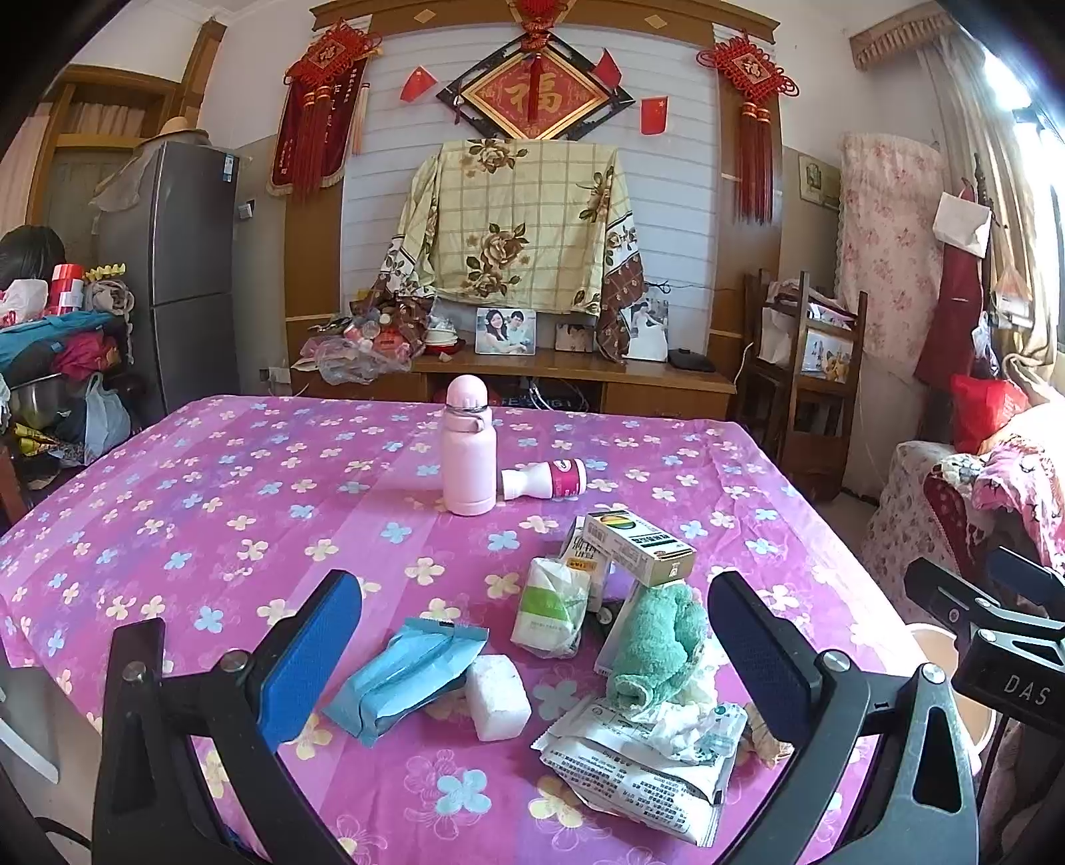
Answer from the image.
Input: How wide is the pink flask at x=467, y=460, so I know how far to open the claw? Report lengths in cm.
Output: 6 cm
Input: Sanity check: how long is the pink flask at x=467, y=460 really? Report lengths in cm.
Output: 17 cm
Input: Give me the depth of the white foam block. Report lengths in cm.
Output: 22 cm
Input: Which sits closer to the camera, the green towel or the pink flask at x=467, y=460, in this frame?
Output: the green towel
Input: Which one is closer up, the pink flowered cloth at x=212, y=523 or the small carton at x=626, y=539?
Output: the small carton
